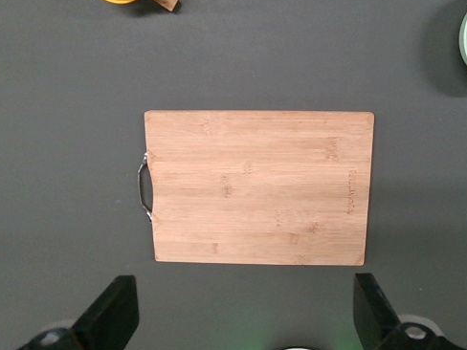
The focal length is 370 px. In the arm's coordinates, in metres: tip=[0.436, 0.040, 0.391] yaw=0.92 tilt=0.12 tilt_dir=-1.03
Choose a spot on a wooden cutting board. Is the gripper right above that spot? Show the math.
Wooden cutting board: at (255, 186)
Spot straight below the gripper: (274, 148)
Gap right in the image ≈ -0.031 m
Gap up in the image ≈ -0.059 m
Image right, in the arm's axes = (cos(yaw), sin(yaw)) = (cos(0.92), sin(0.92)) = (0.606, 0.796)
Image up, in the arm's axes = (-sin(yaw), cos(yaw)) = (-0.796, 0.606)
Move = gap right × image right + gap up × image up = -0.031 × (0.606, 0.796) + (-0.059) × (-0.796, 0.606) = (0.028, -0.060) m
Target = tip + move = (0.436, 0.040) + (0.028, -0.060) = (0.464, -0.020) m
Distance to move = √(0.028² + (-0.060)²) = 0.066 m
Lined up (within 0.02 m)? 0.066 ≥ 0.02, so no
